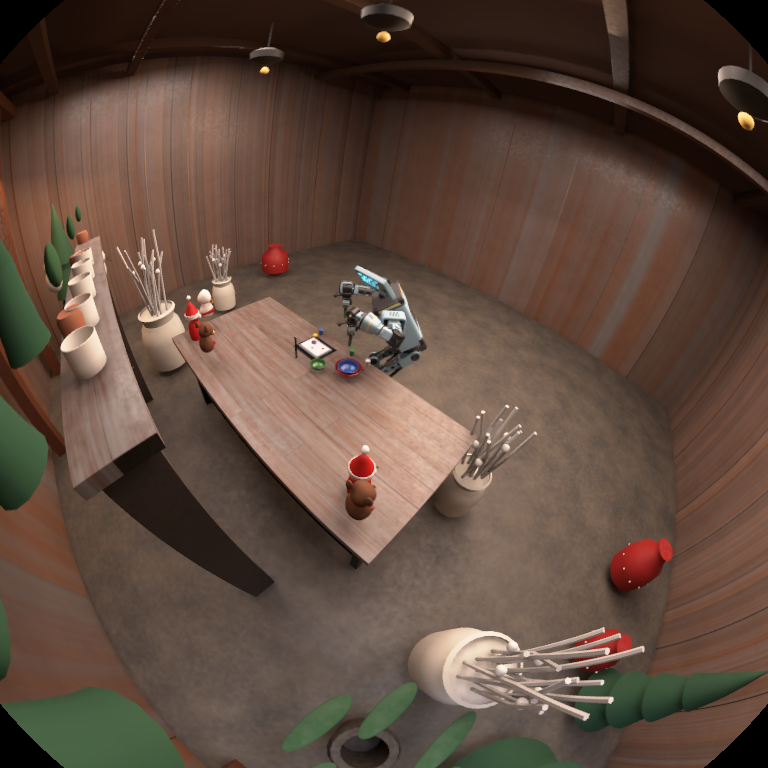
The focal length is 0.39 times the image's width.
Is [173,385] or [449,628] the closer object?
[449,628]

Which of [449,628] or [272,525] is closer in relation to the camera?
[449,628]

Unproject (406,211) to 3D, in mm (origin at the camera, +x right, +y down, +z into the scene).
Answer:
(488, -3742, 5793)

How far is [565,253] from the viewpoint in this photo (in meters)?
4.185

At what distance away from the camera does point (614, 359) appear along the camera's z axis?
436.4 cm

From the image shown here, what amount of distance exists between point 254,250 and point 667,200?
24.019 feet

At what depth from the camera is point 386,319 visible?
215.8cm

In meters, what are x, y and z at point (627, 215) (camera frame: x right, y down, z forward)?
(3.849, -2.664, 3.121)

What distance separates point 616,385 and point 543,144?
4271mm

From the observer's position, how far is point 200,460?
2.189m

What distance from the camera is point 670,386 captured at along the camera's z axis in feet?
12.157

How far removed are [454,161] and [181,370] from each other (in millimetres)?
5726

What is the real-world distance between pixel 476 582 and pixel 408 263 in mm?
5928

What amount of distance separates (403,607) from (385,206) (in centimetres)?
708.2

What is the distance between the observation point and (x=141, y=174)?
2575 millimetres

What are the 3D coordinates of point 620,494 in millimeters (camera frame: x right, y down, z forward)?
(2645, 1236, 2482)

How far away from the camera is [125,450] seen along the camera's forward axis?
40.2 centimetres

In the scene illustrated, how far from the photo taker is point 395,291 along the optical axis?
222.2 cm

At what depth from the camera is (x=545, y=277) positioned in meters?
4.643

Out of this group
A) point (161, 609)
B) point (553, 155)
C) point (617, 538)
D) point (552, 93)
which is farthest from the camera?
point (553, 155)

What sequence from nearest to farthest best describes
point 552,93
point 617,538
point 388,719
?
point 388,719
point 617,538
point 552,93

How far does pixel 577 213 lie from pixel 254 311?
16.438 feet

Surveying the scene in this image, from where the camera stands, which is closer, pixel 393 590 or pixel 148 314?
pixel 393 590
